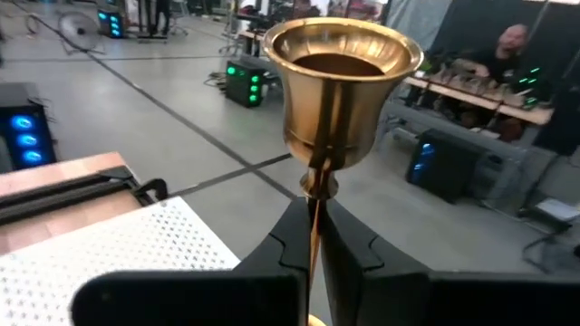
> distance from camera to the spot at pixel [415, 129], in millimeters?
2799
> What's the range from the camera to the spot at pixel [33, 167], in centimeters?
192.7
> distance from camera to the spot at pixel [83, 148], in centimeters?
227.4
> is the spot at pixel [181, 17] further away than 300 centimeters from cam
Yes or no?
Yes
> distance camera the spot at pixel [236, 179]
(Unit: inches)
87.3
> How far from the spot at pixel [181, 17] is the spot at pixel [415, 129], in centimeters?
509.9
